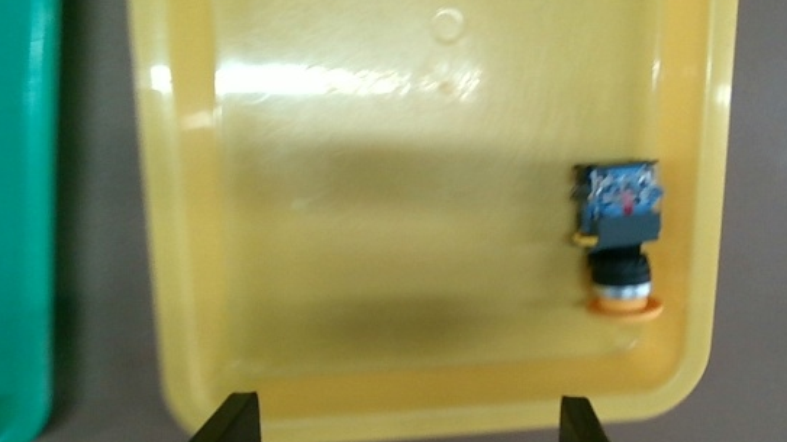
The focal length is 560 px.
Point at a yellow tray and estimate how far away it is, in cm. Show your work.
Pixel: (384, 49)
Edges: (144, 153), (725, 153)
Size in the image = 725 - 144 = 581 px
Real size ≈ 26.3 cm
Depth = focal length · real size / size in the image = 560 · 26.3 / 581 = 25.3 cm
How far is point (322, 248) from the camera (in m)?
0.277
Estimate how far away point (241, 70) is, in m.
0.258
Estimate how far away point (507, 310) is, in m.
0.298
